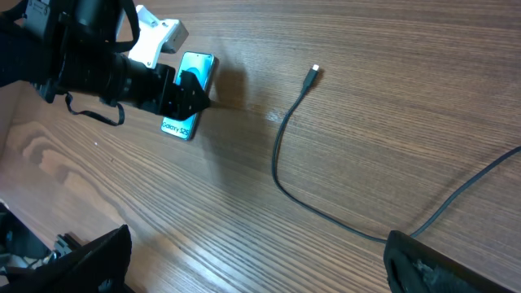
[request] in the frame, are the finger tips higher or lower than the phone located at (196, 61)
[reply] Lower
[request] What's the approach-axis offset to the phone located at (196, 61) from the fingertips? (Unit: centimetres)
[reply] 38.3 centimetres
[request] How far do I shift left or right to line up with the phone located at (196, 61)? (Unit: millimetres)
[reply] Left 104 millimetres
